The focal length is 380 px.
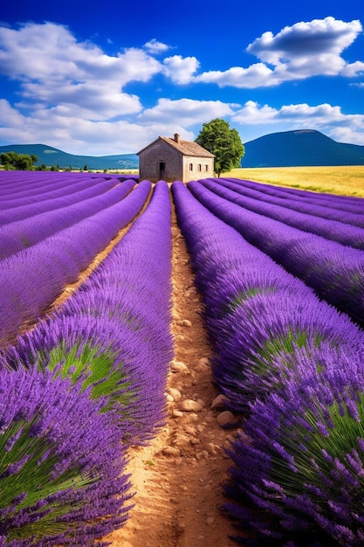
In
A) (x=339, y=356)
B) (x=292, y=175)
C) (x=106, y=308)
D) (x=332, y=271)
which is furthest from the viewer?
(x=292, y=175)

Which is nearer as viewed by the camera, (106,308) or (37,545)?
(37,545)

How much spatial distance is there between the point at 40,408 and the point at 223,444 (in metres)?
1.14

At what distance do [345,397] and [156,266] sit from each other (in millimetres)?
3031

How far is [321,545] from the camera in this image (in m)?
1.00

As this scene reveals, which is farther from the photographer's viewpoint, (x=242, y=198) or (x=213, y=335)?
(x=242, y=198)

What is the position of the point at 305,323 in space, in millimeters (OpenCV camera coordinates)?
(704, 287, 2158)

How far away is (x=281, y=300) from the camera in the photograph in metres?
2.56

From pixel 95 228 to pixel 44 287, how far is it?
3.20 m

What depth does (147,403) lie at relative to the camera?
1868mm

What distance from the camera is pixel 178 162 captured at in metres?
30.2

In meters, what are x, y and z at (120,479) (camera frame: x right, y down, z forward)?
(-0.22, 0.71, 1.31)

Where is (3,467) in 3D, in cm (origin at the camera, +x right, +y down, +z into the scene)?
(-49, 53, 103)

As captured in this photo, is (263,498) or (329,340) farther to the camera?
(329,340)

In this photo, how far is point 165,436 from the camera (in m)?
2.10

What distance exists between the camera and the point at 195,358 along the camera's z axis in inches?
122

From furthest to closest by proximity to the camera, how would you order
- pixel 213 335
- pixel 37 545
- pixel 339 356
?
pixel 213 335, pixel 339 356, pixel 37 545

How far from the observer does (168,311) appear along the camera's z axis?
11.4 ft

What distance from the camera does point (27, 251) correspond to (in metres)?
4.40

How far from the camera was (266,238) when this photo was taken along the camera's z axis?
20.2 feet

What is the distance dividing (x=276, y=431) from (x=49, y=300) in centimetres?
335

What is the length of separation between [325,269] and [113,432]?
3.12 metres

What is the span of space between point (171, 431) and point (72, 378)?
0.85 m
